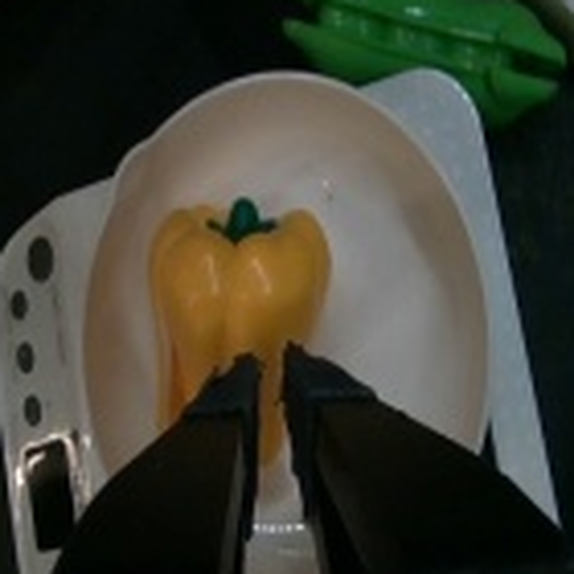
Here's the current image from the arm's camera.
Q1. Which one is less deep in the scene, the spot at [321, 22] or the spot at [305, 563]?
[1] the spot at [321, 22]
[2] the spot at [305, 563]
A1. 2

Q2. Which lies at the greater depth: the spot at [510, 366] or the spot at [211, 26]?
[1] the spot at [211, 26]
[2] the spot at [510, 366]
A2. 1

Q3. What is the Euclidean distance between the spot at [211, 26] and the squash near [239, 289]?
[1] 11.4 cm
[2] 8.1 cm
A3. 1

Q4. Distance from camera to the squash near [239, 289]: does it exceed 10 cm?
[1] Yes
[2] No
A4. 1

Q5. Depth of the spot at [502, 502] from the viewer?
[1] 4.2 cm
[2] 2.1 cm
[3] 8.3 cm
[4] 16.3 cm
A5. 3

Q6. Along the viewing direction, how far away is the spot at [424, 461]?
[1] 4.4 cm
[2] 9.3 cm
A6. 2

